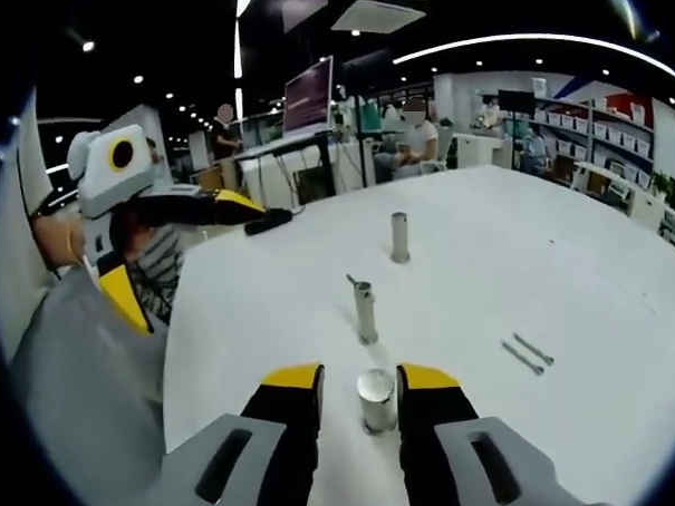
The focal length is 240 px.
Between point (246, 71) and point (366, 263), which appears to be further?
point (246, 71)

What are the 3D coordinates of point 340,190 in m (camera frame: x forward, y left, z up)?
(2.135, -0.027, 0.583)

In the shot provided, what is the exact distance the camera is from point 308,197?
2436 mm

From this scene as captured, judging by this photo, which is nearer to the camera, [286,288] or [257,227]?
[286,288]

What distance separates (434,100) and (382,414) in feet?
21.065

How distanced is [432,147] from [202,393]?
86.78 inches

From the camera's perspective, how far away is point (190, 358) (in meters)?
0.206

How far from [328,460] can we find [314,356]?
0.324ft

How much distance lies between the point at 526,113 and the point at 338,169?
117.52 inches

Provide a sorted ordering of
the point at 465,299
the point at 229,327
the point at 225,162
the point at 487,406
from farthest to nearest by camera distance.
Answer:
the point at 225,162 > the point at 229,327 > the point at 465,299 > the point at 487,406

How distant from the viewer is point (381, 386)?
10.3cm

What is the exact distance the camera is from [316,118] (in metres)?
0.640

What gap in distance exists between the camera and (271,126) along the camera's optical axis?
179.67 inches

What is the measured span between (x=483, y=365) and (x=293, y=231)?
0.388m

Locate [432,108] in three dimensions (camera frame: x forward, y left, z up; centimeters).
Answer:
(477.6, -229.3, 365.7)

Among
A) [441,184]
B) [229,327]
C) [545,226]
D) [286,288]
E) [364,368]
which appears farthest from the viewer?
[441,184]

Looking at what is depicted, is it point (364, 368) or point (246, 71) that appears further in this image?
point (246, 71)

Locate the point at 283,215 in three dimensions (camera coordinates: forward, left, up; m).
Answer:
(0.497, 0.115, 0.081)

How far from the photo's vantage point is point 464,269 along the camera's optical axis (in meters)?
0.270

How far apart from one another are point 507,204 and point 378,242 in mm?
350

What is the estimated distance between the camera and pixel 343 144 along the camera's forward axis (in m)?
1.961

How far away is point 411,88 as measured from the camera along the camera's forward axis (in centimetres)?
463.7

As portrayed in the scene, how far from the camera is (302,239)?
416mm
